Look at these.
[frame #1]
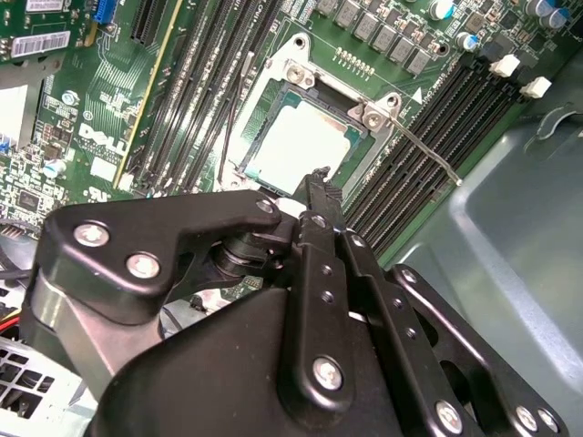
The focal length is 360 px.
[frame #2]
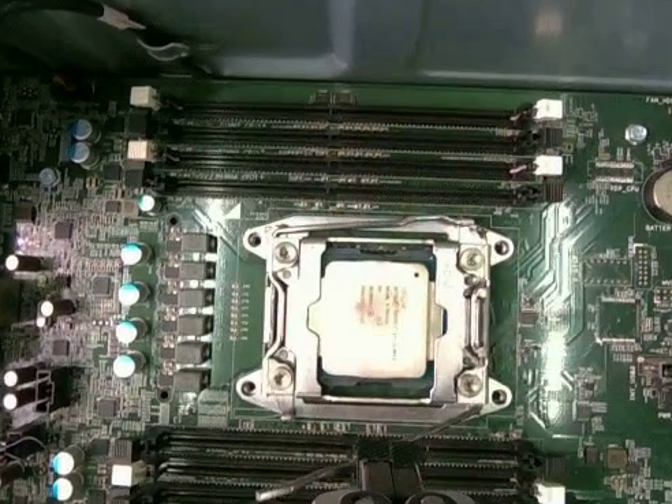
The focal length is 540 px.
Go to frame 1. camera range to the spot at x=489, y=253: 17.3 cm
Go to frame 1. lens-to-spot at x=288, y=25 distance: 17.0 cm
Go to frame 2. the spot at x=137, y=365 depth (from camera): 20.2 cm
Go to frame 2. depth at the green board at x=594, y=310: 20.4 cm
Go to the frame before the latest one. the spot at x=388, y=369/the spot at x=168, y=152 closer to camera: the spot at x=388, y=369
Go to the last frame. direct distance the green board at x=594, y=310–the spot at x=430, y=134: 9.2 cm
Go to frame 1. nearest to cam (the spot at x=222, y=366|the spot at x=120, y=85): the spot at x=222, y=366
